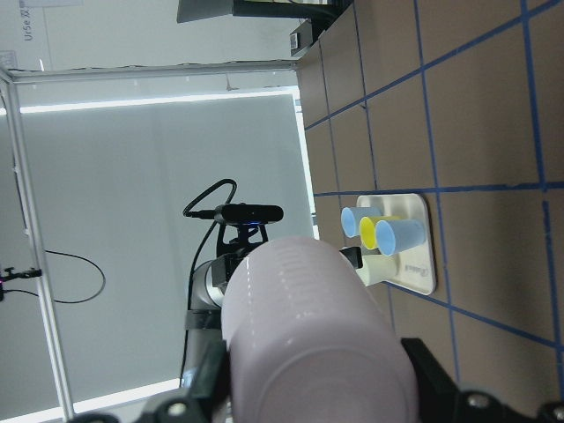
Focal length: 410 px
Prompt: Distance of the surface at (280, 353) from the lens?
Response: ~11.4 centimetres.

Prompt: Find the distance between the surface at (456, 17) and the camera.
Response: ~69.3 centimetres.

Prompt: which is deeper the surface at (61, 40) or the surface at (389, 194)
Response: The surface at (61, 40).

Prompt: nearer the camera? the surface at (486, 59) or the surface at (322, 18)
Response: The surface at (486, 59).

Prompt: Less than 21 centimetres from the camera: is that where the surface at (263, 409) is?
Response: Yes.

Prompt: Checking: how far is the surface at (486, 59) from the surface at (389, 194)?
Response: ~39.9 centimetres.

